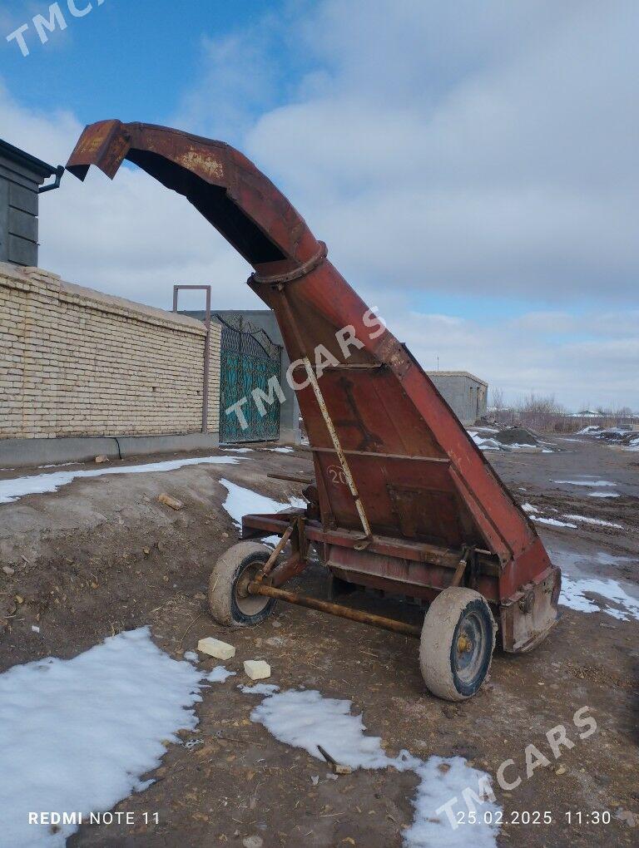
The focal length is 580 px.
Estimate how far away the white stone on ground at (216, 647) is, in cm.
425.4
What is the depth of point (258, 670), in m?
3.93
